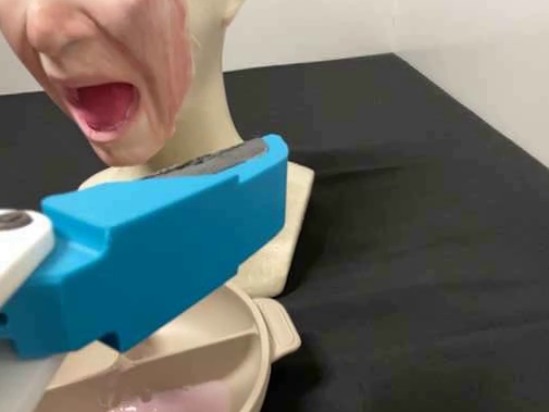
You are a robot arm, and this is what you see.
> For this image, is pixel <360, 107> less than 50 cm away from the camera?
no
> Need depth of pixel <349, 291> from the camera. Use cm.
36.4 cm
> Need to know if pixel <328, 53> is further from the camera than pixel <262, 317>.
yes
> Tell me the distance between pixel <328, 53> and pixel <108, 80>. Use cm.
73.7 cm
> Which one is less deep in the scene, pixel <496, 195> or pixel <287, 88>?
pixel <496, 195>
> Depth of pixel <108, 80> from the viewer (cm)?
27.2 cm
